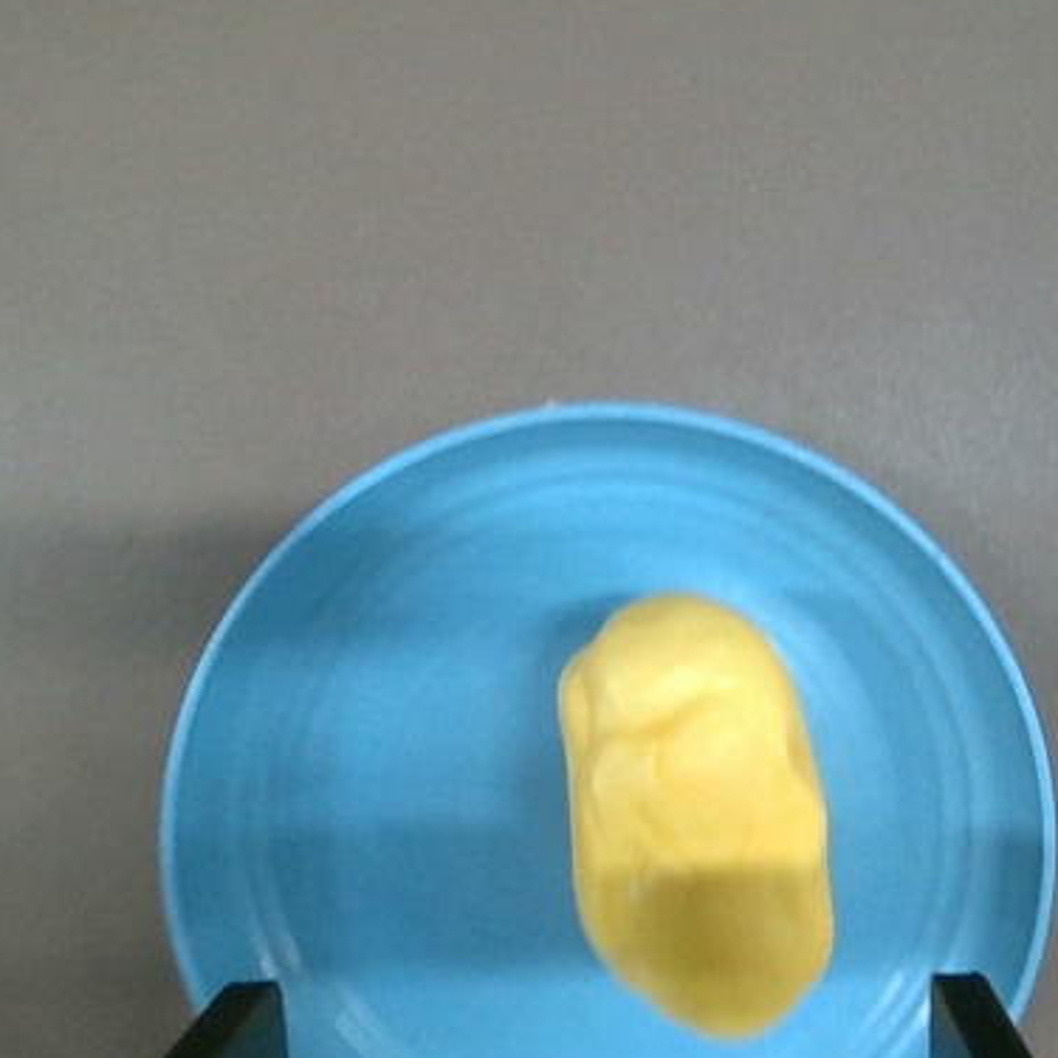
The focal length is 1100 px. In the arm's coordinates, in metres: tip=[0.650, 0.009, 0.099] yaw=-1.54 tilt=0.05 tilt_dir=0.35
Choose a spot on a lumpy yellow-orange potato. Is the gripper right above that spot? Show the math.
Lumpy yellow-orange potato: at (698, 811)
Where the gripper would land: (627, 892)
Gap right in the image: about 0.013 m
Gap up in the image: about 0.016 m
Image right, in the arm's axes = (cos(yaw), sin(yaw)) = (cos(-1.54), sin(-1.54)) = (0.031, -1.000)
Image up, in the arm's axes = (-sin(yaw), cos(yaw)) = (1.000, 0.031)
Move = gap right * image right + gap up * image up = 0.013 * (0.031, -1.000) + 0.016 * (1.000, 0.031) = (0.016, -0.013) m
Goal = tip + move = (0.650, 0.009) + (0.016, -0.013) = (0.666, -0.004) m
Distance to move = sqrt(0.016^2 + (-0.013)^2) = 0.021 m
Lined up (within 0.02 m)? 0.021 >= 0.02, so no
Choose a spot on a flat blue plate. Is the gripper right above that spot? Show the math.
Flat blue plate: at (365, 768)
Where the gripper would land: (627, 892)
Gap right in the image: about -0.064 m
Gap up in the image: about 0.016 m
Image right, in the arm's axes = (cos(yaw), sin(yaw)) = (cos(-1.54), sin(-1.54)) = (0.031, -1.000)
Image up, in the arm's axes = (-sin(yaw), cos(yaw)) = (1.000, 0.031)
Move = gap right * image right + gap up * image up = -0.064 * (0.031, -1.000) + 0.016 * (1.000, 0.031) = (0.014, 0.064) m
Goal = tip + move = (0.650, 0.009) + (0.014, 0.064) = (0.664, 0.073) m
Distance to move = sqrt(0.014^2 + 0.064^2) = 0.066 m
Lined up (within 0.02 m)? 0.066 >= 0.02, so no
